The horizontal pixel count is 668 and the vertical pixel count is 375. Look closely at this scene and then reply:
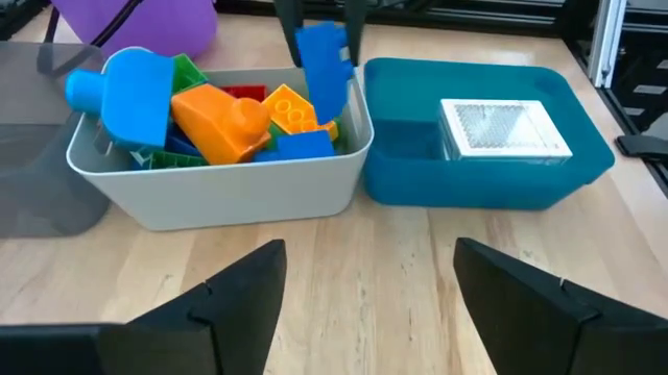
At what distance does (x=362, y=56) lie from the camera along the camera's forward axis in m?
0.42

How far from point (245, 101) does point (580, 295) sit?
198 mm

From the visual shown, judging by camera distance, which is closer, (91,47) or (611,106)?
(91,47)

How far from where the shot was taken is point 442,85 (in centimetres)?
32.5

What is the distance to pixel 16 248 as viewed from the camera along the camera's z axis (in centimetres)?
25.3

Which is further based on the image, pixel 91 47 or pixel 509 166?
pixel 91 47

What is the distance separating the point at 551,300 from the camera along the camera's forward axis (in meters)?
0.06

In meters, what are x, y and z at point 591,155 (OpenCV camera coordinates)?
(0.196, -0.027, 0.257)

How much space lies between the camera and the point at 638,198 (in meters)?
0.31

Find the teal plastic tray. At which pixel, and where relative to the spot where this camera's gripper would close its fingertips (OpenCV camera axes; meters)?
(491, 171), offset (0.102, -0.033, 0.135)

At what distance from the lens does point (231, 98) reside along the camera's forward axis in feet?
0.77

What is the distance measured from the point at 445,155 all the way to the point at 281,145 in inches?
5.38

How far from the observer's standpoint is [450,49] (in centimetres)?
44.6

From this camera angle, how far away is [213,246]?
10.32 inches

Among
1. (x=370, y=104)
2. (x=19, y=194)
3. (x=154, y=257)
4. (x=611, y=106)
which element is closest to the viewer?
(x=19, y=194)

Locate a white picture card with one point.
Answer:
(502, 127)

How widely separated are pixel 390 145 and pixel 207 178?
0.607ft

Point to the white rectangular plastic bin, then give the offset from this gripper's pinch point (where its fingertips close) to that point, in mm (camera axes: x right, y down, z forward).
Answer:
[225, 193], offset (-85, -17, 120)

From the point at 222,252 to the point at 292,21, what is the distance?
0.564ft

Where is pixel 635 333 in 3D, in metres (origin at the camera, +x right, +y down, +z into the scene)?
(0.043, 0.021, 0.048)
